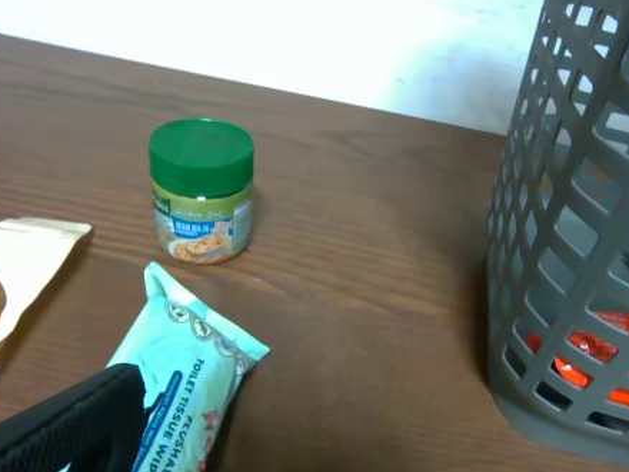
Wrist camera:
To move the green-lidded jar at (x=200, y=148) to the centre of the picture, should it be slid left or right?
right
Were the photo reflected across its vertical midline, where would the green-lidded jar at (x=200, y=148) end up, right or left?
right
